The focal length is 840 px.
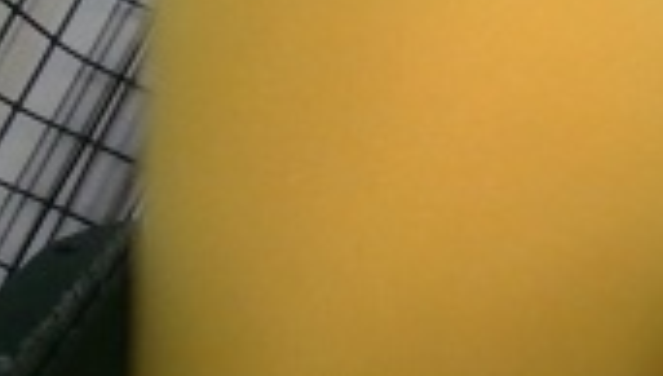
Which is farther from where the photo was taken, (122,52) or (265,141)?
(122,52)

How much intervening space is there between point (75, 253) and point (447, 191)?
0.038 metres

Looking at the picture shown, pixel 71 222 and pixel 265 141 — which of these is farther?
pixel 71 222

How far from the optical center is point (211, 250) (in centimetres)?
8.3

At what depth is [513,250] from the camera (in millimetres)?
81

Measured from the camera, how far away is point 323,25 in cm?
8.5

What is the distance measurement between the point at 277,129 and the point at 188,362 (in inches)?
0.96

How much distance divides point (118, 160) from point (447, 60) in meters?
0.084

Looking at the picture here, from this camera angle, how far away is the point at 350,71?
8.5 cm

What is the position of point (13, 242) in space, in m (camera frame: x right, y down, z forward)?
(-0.056, 0.010, 0.150)

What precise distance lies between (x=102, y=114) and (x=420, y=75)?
0.274 ft

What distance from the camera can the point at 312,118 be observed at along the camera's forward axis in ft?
0.276

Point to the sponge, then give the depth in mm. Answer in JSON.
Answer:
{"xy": [451, 292], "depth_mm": 81}

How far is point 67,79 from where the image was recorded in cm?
15.5

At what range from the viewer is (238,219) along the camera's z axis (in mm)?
83

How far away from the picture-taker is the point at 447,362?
8.0 centimetres

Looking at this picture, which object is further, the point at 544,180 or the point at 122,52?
the point at 122,52

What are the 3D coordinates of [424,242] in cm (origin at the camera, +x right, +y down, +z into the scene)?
(0.9, 0.5, 8.2)
